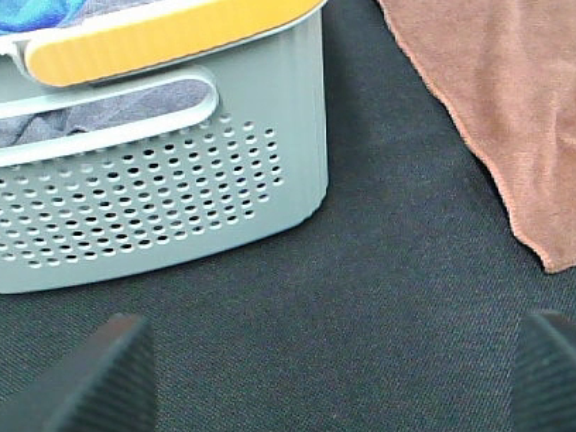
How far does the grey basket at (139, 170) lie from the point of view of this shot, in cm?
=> 35.6
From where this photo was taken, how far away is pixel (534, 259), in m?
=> 0.415
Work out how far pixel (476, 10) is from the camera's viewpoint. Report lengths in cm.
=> 56.5
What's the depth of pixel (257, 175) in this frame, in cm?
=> 38.9
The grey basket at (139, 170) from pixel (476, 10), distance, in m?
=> 0.345
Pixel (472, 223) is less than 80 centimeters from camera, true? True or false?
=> True
